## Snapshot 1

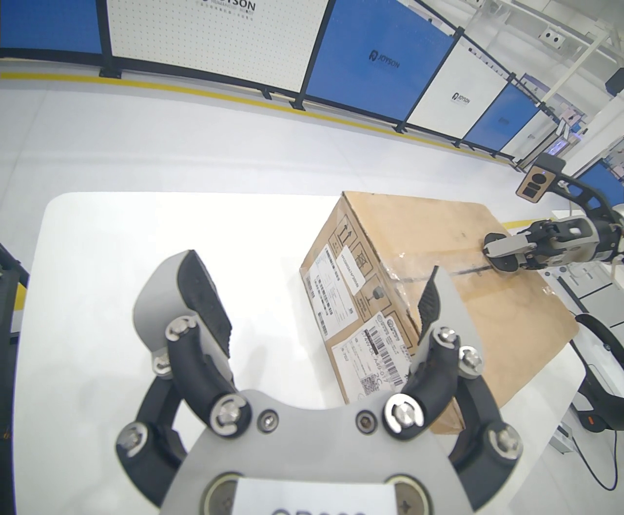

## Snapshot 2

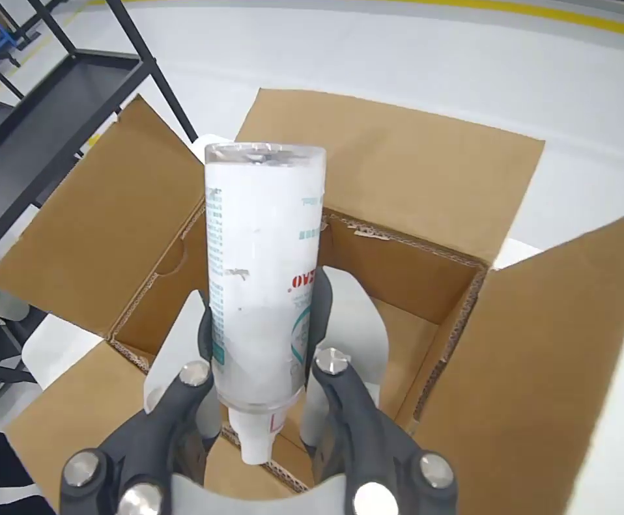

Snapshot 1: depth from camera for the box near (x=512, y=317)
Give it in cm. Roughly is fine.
25 centimetres.
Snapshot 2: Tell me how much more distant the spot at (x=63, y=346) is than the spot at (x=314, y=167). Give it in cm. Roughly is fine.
41 centimetres.
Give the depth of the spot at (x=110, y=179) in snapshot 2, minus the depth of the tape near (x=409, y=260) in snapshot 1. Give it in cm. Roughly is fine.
6 centimetres.
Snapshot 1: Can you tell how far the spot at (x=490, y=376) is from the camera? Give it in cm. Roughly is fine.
19 centimetres.
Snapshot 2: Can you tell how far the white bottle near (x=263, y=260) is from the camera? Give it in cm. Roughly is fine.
9 centimetres.
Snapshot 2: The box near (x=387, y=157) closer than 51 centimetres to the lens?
Yes.
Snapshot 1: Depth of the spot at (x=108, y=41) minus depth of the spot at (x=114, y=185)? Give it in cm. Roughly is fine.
34 centimetres.
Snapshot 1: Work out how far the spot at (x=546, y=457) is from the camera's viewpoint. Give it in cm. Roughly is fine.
104 centimetres.
